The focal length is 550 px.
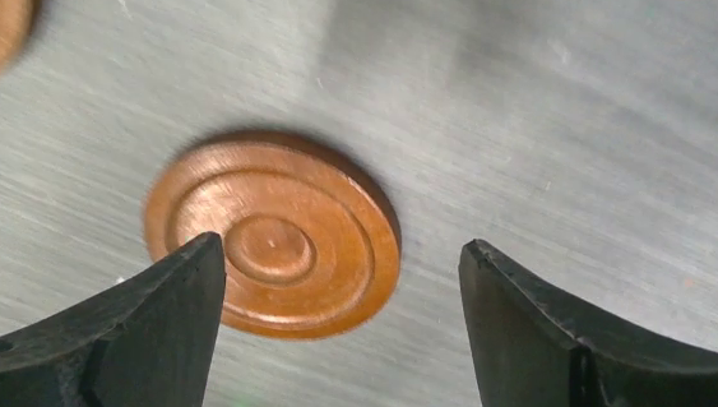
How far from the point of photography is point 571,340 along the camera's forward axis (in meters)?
0.08

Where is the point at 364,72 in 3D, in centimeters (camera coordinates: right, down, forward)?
(0.2, -4.5, 18.8)

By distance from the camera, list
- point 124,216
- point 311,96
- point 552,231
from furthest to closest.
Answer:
1. point 124,216
2. point 552,231
3. point 311,96

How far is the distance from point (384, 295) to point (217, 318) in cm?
10.8

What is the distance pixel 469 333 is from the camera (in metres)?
0.14

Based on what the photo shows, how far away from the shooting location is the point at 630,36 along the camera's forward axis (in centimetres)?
17.0

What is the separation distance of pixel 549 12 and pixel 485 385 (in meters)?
0.11

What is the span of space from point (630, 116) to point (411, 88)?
0.07m

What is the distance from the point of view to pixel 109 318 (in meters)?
0.09

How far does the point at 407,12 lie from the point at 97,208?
0.16m

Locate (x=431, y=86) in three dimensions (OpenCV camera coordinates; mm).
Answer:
(25, -40, 188)

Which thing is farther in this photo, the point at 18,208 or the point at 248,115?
the point at 18,208

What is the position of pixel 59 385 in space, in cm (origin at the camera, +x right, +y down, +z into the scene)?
(-3.7, 2.2, 6.7)

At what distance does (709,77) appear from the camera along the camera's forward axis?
17.5 centimetres

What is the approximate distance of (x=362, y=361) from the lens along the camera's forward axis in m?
0.29

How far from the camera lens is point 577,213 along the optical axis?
8.44 inches

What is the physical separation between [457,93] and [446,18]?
0.03 metres

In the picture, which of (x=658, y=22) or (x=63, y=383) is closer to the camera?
(x=63, y=383)

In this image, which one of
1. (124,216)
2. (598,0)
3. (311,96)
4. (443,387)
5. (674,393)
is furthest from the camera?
(443,387)

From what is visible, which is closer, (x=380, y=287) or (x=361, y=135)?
(x=361, y=135)

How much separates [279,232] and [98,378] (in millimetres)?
154

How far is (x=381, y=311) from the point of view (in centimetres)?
26.2

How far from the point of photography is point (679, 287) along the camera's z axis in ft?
0.76
